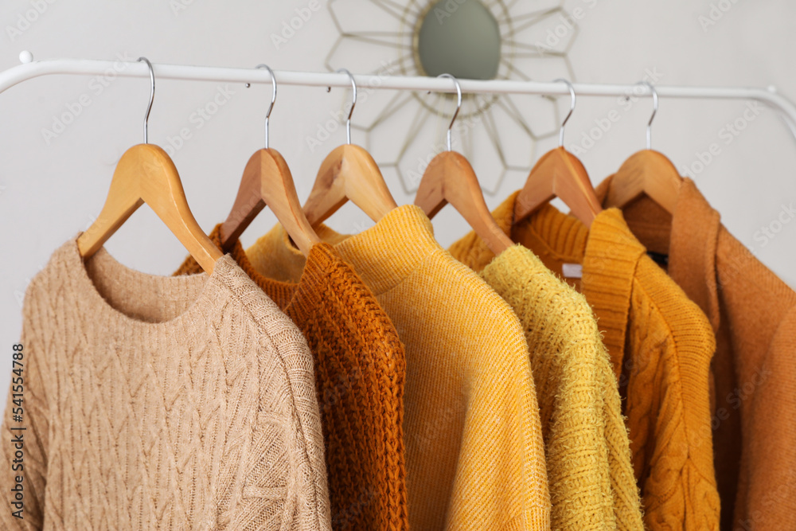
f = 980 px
Compute the real length of the hanger hook at (150, 99). Give it in inches.
Answer:
3.1 inches
What's the camera depth reading for the wooden hanger at (152, 191), in inches?
Answer:
34.3 inches
